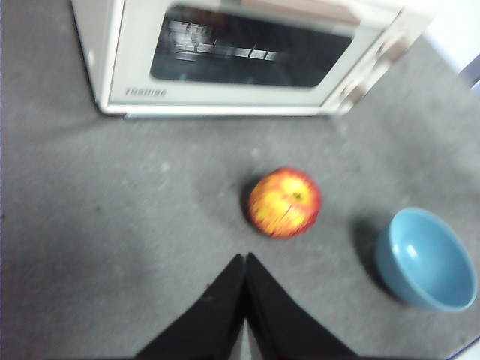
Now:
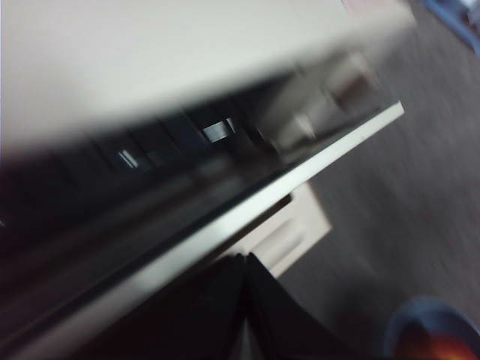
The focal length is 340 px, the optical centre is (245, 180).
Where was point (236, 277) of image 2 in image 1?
on the gripper
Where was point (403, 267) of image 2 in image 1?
hidden
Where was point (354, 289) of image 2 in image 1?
[365, 207]
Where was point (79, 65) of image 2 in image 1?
out of view
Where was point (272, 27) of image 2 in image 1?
out of view
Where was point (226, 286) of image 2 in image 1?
on the gripper
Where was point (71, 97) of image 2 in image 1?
out of view
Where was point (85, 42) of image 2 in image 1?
out of view
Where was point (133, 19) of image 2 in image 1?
out of view
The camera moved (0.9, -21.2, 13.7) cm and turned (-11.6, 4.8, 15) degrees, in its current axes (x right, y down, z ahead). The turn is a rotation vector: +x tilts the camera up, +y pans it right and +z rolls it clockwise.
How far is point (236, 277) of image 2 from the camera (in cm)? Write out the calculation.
In image 1: it moves with the camera, so can't triangulate
Depth by eye ≈ 10.1 cm
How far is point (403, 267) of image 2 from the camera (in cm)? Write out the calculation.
In image 1: hidden, so can't triangulate
Depth by eye ≈ 38.8 cm
